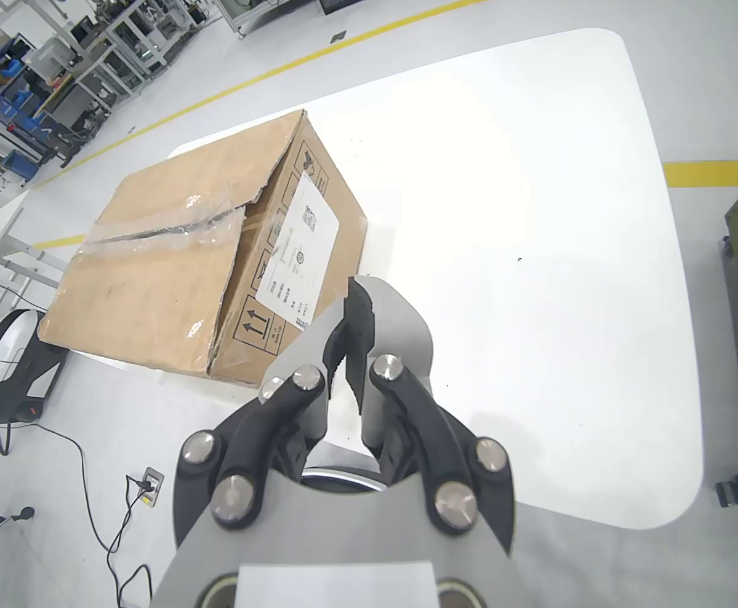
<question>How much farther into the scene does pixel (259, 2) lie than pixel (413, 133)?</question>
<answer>221.8 cm</answer>
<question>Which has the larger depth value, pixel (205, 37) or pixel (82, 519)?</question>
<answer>pixel (205, 37)</answer>
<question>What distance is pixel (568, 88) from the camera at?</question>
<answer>35.4 cm</answer>
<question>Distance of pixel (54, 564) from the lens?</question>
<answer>107.8 cm</answer>
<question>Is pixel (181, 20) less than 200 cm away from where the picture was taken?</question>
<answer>nope</answer>
